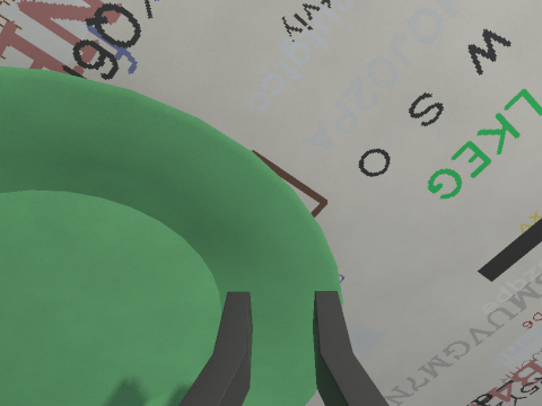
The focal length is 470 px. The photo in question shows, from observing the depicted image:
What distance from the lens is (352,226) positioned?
0.186 metres

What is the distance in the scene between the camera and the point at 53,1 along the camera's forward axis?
0.126 meters

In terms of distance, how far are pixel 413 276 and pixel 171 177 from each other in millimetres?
119

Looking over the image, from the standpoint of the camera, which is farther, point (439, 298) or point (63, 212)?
point (439, 298)

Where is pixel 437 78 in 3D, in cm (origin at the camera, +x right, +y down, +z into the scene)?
(5.6, -4.2, 15.7)

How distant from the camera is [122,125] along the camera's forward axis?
0.426 ft

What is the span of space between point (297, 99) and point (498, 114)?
0.075 meters

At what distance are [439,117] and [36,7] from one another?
13.1 centimetres

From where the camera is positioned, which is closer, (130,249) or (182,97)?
(182,97)

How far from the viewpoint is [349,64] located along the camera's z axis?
0.150 metres

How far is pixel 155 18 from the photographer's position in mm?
133

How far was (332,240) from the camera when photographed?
0.188 meters

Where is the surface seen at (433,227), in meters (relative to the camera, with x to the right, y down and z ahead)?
(0.067, 0.010, 0.193)

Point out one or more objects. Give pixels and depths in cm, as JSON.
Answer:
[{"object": "plate", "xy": [95, 246], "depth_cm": 16.6}]

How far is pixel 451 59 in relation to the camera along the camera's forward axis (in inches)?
6.07

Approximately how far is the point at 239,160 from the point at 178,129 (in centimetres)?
2.0

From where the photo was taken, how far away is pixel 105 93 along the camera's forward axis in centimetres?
12.0
